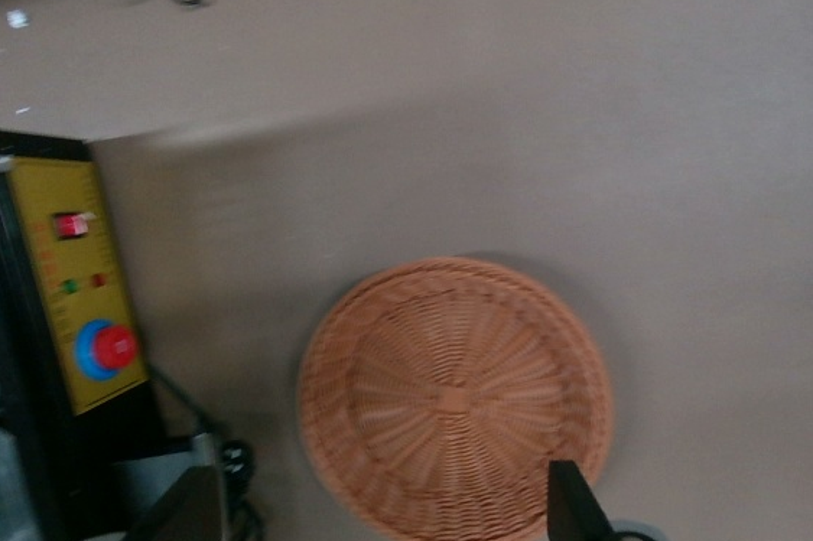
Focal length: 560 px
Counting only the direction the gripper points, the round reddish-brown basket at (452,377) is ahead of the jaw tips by 38 cm.
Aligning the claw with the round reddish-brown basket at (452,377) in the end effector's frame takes 1 cm right and 11 cm down.
